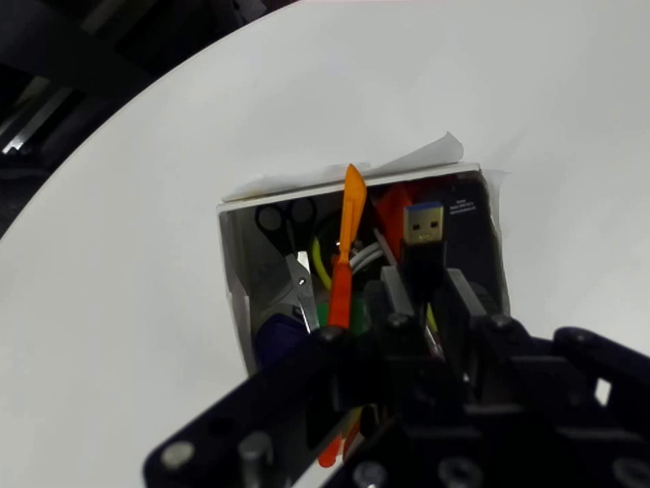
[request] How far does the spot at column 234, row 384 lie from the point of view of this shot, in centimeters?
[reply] 41.5 cm or so.
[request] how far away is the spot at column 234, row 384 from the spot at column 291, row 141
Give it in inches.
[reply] Around 8.6 in, point to point.
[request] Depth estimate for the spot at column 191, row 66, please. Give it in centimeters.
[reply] It's about 37.0 cm away.
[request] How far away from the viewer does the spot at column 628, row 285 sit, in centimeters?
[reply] 43.2 cm from the camera.
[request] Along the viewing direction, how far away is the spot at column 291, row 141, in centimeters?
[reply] Estimated at 38.7 cm.
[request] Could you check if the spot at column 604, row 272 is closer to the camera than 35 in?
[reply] Yep
